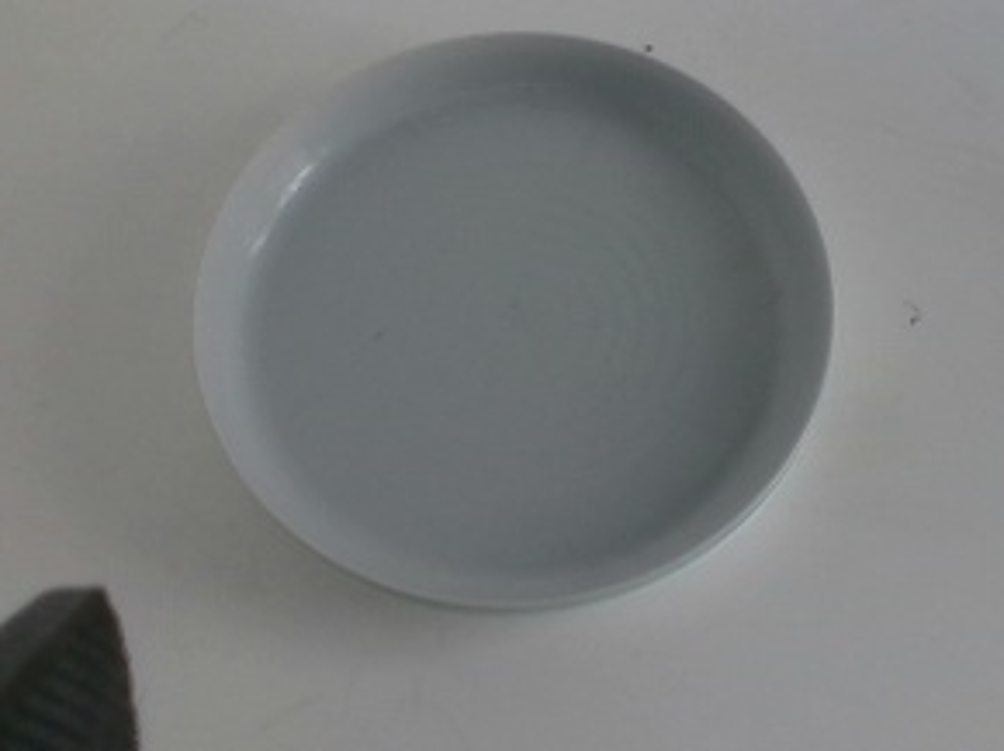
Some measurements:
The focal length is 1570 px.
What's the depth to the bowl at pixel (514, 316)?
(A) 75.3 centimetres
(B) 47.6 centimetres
(B)
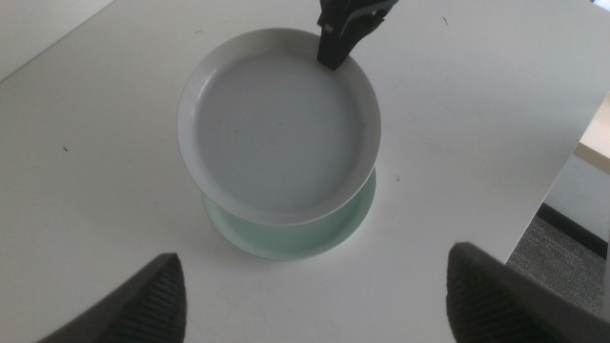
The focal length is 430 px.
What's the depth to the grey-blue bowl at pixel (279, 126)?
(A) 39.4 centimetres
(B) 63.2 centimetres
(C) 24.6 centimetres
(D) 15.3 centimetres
(A)
